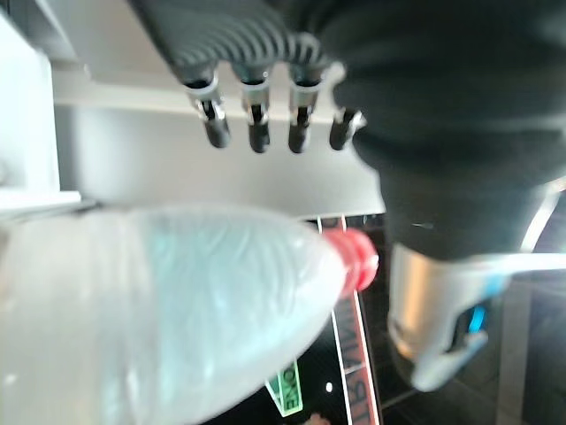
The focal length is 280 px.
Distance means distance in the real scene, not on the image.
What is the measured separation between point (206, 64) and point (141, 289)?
3.36 inches

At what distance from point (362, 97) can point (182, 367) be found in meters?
0.11

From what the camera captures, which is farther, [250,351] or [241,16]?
[250,351]

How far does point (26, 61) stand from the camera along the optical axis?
612mm

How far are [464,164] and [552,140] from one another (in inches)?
0.69

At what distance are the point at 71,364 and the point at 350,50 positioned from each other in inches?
5.02

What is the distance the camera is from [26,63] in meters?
0.61

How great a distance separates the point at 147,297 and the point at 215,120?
4.14 inches

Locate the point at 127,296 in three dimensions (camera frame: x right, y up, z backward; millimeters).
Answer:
(-60, -25, -104)

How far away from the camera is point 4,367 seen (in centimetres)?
8.7

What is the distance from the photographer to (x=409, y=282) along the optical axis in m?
0.09

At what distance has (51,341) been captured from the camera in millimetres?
94

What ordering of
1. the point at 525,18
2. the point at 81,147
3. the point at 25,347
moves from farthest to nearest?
the point at 81,147, the point at 25,347, the point at 525,18

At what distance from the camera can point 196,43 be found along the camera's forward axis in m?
0.08

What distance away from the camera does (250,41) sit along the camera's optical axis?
0.233 ft

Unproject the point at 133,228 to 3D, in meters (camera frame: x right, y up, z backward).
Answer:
(-0.064, 0.000, -0.115)

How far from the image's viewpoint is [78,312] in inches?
3.86

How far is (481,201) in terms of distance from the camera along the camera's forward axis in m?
0.07

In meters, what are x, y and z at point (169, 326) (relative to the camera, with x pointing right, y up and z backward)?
(-0.046, -0.038, -0.107)

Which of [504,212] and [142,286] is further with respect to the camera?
[142,286]

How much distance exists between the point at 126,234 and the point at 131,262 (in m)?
0.01

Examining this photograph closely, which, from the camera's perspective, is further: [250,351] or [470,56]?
[250,351]

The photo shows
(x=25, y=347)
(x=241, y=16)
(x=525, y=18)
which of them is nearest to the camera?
(x=525, y=18)
